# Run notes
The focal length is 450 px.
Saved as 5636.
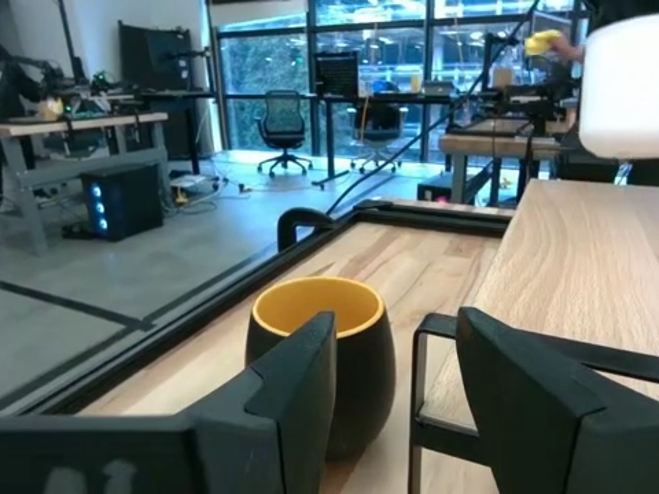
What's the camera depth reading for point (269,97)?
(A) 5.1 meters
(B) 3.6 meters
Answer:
A
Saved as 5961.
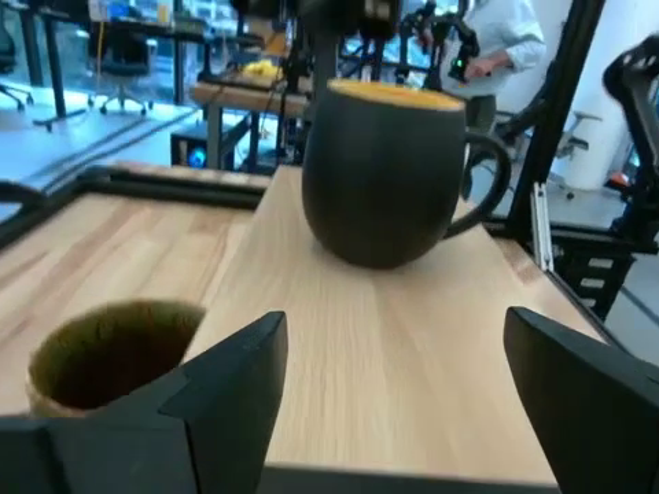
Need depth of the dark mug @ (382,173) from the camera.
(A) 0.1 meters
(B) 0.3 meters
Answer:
B
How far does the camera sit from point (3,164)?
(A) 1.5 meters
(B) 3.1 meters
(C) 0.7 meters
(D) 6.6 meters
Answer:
B
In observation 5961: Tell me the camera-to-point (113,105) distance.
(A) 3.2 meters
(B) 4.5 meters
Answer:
B
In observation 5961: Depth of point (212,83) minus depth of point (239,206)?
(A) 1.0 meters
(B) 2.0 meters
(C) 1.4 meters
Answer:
C
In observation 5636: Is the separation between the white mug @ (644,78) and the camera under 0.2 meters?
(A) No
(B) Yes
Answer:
A
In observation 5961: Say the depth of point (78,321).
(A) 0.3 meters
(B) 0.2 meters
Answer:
A
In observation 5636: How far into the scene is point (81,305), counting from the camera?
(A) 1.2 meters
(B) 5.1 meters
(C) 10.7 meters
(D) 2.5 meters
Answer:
D
